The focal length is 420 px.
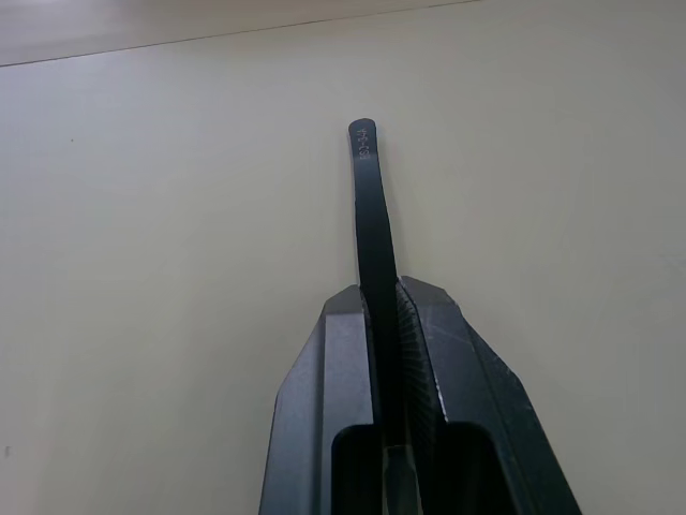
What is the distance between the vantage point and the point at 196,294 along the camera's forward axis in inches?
4.15

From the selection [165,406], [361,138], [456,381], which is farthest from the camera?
[361,138]

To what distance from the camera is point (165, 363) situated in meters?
0.096

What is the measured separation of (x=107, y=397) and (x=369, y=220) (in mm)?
73

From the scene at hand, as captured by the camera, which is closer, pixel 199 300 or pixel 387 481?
pixel 387 481

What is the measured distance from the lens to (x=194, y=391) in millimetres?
92

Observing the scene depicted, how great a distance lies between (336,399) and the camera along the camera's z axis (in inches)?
2.41

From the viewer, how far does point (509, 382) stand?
6.4cm

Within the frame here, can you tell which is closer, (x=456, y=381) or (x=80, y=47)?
(x=456, y=381)

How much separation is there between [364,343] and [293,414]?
16 mm

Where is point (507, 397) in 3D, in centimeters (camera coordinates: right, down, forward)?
(2.4, 2.1, 6.2)

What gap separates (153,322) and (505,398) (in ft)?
0.264

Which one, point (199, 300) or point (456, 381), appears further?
point (199, 300)

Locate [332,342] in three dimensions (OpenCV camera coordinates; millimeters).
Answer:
(-2, 14, 70)

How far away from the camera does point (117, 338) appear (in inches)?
3.93

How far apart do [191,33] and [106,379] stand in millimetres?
140

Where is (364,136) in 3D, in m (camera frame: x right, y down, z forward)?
(0.007, -0.036, 0.126)

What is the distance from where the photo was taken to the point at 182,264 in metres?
0.110

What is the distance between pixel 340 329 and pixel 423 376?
0.052 ft

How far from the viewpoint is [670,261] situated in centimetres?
10.8

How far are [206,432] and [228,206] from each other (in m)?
0.061

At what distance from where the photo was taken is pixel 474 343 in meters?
0.069

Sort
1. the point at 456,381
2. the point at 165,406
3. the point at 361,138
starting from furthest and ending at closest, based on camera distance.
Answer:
the point at 361,138, the point at 165,406, the point at 456,381
